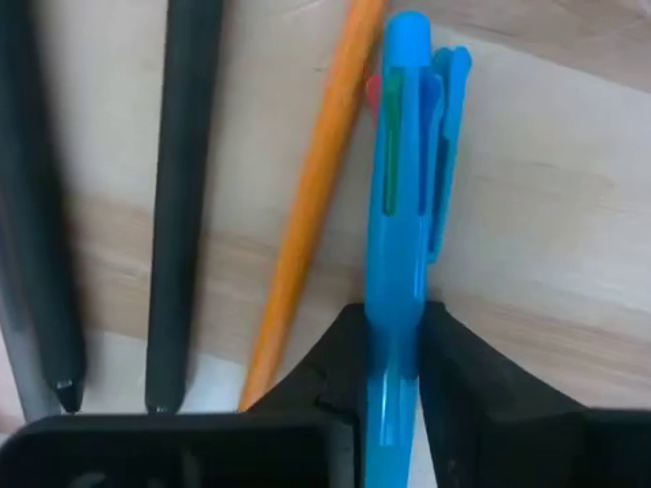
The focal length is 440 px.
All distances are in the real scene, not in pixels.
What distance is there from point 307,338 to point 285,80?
57 millimetres

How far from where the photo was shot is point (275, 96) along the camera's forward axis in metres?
0.085

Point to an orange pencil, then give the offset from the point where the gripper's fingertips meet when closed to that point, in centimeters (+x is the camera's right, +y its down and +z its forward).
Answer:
(313, 204), offset (-1.8, -2.8, -1.9)

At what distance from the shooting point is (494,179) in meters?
0.088

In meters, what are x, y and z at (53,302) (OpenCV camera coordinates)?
(-0.060, 0.013, 0.099)

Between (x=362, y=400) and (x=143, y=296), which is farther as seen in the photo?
(x=143, y=296)

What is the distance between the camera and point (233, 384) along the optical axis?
109 millimetres

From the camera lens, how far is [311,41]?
0.265 feet

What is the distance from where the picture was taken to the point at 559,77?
8.1 cm

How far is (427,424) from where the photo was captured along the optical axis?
8.6 cm

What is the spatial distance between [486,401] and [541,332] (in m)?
0.049

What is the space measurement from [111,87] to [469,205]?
0.243 ft

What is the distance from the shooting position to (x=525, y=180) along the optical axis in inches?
3.48

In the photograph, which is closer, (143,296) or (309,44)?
(309,44)

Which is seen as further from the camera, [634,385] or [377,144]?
[634,385]

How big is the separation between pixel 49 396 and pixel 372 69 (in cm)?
10.7

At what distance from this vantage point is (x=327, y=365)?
7.3cm

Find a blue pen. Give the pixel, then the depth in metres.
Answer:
(400, 204), 0.082 metres

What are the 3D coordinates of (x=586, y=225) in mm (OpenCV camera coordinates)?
(56, -4, 91)
